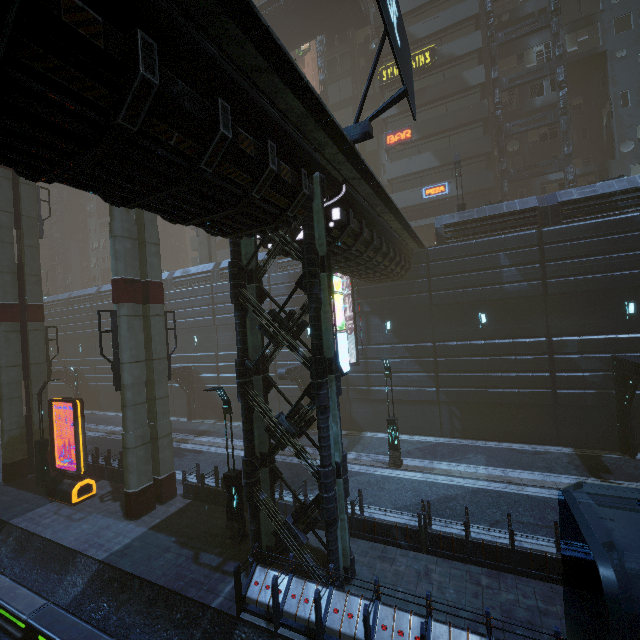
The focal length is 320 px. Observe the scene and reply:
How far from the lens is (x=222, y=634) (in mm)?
8438

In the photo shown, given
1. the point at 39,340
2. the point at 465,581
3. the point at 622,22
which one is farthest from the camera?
the point at 622,22

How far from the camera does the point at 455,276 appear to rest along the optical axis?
19469 mm

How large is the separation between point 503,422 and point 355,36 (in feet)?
135

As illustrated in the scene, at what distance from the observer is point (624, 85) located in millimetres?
25516

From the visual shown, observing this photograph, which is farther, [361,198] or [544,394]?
[544,394]

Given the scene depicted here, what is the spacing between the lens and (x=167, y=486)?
1472 cm

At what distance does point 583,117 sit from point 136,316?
4131 cm

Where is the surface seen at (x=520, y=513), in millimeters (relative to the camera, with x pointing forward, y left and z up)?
(11922, -7470, -7209)

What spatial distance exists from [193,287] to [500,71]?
34480 millimetres

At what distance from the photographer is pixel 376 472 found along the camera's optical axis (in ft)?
52.7

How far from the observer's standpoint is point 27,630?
955cm

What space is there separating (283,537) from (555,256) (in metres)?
18.7

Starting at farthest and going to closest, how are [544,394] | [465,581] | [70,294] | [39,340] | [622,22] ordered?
[70,294]
[622,22]
[39,340]
[544,394]
[465,581]

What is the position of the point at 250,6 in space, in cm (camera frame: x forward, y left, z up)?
(455, 99, 445)

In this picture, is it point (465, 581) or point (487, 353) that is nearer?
point (465, 581)

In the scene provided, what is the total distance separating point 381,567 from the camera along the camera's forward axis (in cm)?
980

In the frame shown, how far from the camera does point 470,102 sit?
91.7 feet

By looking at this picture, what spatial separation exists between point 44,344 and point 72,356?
22.1 m

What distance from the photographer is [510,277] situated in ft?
59.8

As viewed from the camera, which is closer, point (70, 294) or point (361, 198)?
point (361, 198)

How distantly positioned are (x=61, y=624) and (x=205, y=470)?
29.0 ft

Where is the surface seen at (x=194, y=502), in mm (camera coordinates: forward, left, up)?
(14492, 5684, -8265)
